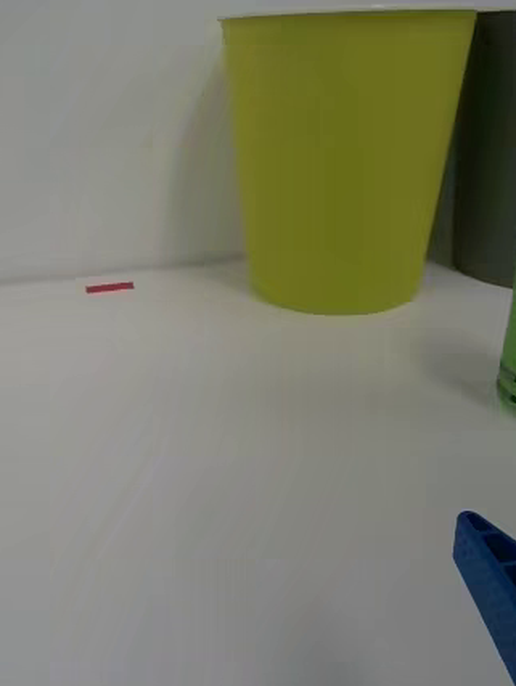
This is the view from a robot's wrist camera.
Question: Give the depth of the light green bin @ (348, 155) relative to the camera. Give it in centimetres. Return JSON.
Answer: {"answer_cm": 47.1}

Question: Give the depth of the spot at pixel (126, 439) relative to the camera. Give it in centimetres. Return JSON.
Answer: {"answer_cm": 36.9}

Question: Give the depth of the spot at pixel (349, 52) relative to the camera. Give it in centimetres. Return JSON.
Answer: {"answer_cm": 43.2}

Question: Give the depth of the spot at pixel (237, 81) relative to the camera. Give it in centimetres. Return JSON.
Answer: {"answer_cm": 48.7}

